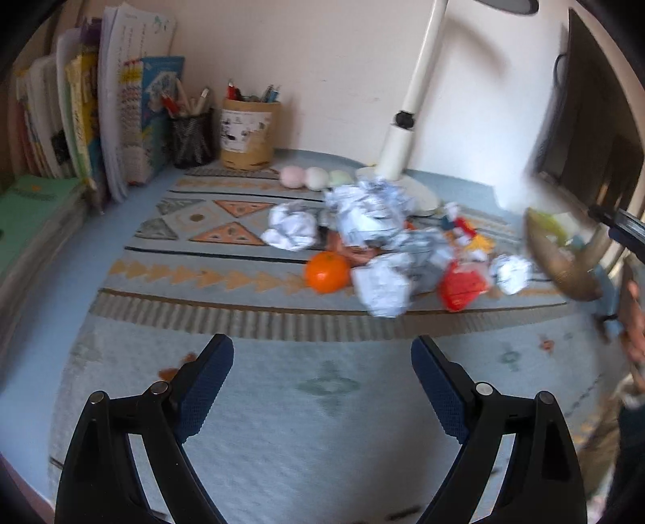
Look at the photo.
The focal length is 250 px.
**At which pixel can you see an orange, and how far away, in cm? (Use NOT_FOUND if it's out of view.)**
x=327, y=271, 20.8 centimeters

**How far away from the viewer does the spot at x=167, y=175 sit?**
Along the camera's viewing axis, the spot at x=167, y=175 is 33.2 centimeters out.

